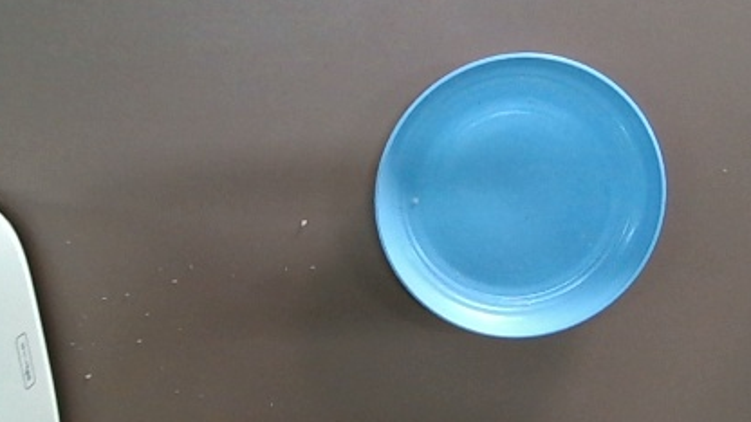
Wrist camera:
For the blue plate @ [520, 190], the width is 19.7 cm.
